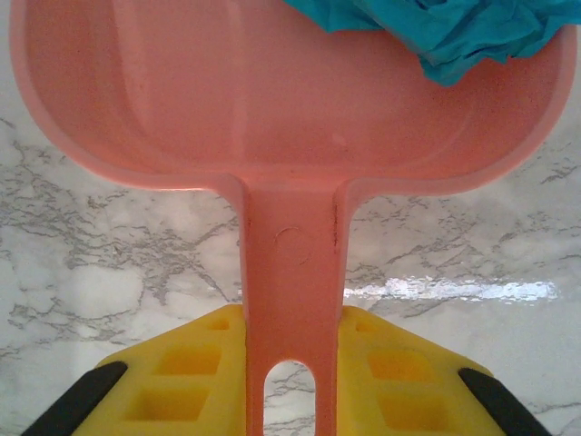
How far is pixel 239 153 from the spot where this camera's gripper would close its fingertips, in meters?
0.06

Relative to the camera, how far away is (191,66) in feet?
0.37

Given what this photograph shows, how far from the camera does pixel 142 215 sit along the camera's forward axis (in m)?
0.14

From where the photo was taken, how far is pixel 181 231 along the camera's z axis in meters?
0.14

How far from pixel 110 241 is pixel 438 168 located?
0.13 meters

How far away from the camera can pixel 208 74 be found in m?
0.11

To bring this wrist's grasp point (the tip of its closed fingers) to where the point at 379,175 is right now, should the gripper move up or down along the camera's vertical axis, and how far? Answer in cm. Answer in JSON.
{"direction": "up", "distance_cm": 4.3}

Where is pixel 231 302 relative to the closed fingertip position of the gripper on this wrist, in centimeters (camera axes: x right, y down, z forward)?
(-2.4, 0.5, 5.0)

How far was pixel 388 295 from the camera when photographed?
0.454ft

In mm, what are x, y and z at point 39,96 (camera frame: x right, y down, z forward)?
(-59, -28, 83)

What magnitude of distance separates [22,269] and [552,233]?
0.696 feet

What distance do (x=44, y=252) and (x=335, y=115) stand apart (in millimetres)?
132

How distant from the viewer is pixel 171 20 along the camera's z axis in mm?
113

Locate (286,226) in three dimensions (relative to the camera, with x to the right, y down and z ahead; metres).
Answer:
(-0.001, 0.002, 0.088)

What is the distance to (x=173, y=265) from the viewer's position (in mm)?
144

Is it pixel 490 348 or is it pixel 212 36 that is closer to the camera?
pixel 212 36

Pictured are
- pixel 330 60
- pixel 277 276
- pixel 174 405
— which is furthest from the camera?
pixel 330 60

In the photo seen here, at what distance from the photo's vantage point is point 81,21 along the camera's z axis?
10.4 cm

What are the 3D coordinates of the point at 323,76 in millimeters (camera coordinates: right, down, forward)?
(11, -45, 113)

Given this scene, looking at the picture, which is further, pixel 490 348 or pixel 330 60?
pixel 490 348

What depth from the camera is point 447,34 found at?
8.8 centimetres

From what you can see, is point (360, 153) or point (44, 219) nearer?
point (360, 153)

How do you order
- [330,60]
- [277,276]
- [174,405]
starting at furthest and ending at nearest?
1. [330,60]
2. [277,276]
3. [174,405]

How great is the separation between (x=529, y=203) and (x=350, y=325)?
90 mm

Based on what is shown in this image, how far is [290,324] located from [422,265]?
2.72 inches

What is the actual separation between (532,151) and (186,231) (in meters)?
0.12

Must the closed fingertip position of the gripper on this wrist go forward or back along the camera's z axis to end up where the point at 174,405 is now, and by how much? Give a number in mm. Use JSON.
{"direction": "back", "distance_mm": 33}
